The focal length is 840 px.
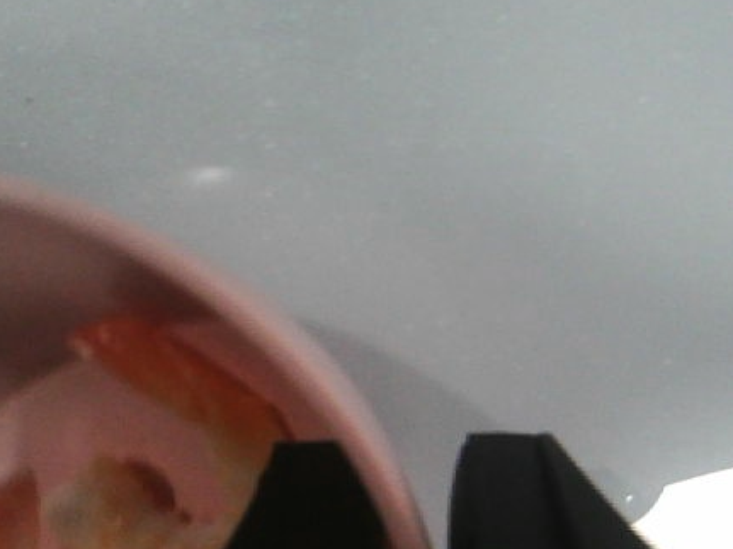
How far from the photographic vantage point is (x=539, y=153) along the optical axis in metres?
0.131

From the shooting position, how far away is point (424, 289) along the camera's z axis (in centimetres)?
13.7

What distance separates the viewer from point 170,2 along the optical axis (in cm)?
13.7

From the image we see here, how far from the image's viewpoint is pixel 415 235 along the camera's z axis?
13.6cm

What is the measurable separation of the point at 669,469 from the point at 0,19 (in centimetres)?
13.2

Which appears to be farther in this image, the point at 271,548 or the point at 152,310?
the point at 152,310

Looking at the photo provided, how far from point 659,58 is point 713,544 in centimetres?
7.8

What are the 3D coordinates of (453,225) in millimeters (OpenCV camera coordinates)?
(14, -8, 135)

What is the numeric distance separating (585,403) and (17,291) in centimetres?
9.4

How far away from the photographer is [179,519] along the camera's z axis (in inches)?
5.55

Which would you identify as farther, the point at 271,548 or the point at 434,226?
the point at 434,226

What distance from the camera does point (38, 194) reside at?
13.9 centimetres

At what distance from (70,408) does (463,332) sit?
0.223 feet

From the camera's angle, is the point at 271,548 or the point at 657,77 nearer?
the point at 271,548

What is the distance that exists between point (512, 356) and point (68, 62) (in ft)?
0.287

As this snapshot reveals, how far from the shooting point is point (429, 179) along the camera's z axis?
0.441 feet

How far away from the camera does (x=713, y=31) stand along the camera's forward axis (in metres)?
0.125

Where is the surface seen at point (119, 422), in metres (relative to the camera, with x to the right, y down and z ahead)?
(-0.042, 0.025, 0.143)

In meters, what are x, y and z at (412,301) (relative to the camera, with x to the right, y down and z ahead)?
(0.008, 0.004, 0.137)

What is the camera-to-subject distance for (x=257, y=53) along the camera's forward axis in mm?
136

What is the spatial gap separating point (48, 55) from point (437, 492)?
97 mm
